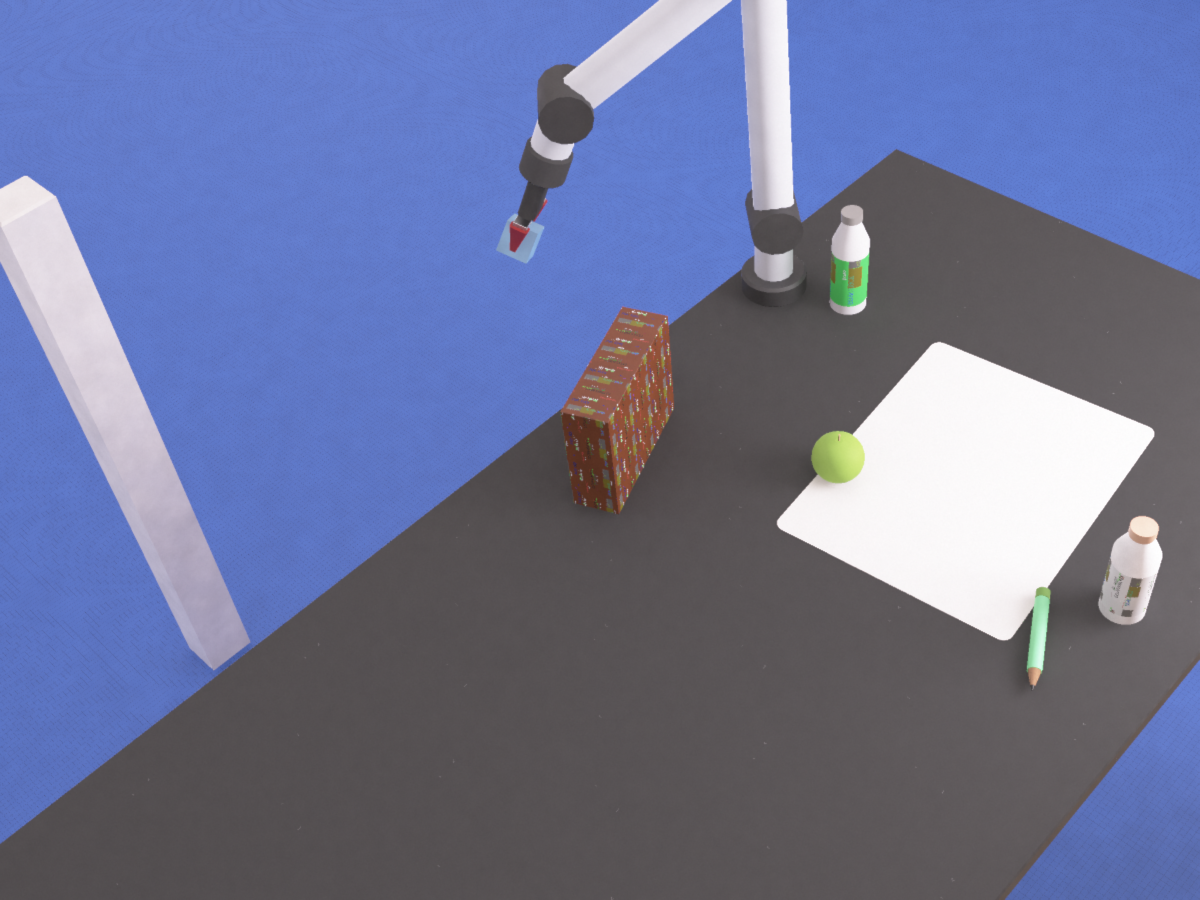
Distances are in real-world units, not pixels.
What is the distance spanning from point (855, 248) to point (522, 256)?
1.531 ft

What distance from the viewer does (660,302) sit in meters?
3.571

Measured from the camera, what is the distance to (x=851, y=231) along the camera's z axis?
6.623 feet

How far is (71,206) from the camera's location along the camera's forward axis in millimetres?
4068

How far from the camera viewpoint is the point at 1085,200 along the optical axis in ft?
12.142

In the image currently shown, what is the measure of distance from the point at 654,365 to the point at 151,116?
2.979 meters

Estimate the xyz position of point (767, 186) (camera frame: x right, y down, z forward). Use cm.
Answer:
(23.0, -36.2, 200.4)

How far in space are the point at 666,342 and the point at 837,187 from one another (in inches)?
81.25

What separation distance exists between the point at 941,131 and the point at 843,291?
2062mm

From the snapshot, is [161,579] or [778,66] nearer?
[778,66]

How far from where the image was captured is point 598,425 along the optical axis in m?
1.775

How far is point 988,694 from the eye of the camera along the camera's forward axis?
5.422ft

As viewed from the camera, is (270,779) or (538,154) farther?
(538,154)

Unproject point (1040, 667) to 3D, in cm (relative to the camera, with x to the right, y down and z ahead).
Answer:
(50.0, 24.7, 165.3)

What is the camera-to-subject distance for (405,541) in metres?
1.887

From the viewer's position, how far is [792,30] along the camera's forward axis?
14.359ft

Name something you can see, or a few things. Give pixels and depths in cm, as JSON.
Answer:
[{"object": "box", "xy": [618, 409], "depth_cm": 178.9}]
